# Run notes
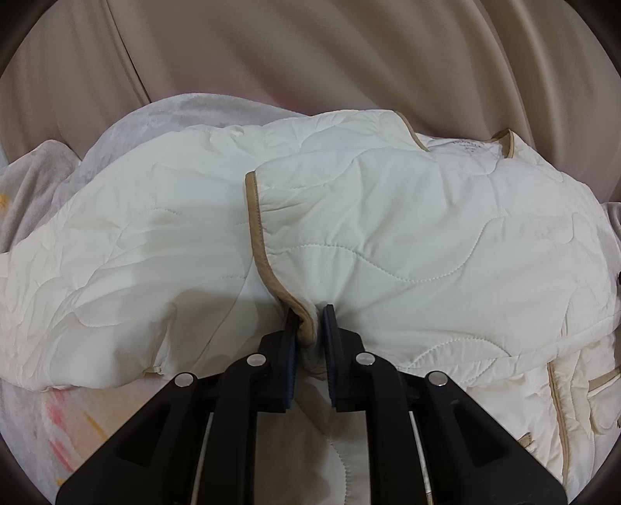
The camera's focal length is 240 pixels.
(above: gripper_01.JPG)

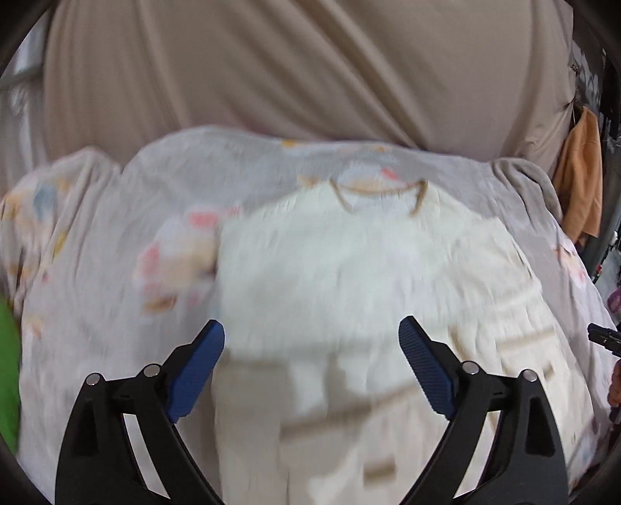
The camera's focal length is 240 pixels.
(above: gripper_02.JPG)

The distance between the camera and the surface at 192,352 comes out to 7.6 centimetres.
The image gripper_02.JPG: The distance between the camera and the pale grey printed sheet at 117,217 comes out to 32.3 centimetres.
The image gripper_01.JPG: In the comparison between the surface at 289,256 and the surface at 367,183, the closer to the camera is the surface at 289,256.
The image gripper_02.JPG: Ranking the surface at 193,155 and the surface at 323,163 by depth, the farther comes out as the surface at 323,163.
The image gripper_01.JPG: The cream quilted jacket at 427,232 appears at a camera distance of 14.0 centimetres.
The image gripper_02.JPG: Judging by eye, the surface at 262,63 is 33.7 centimetres from the camera.
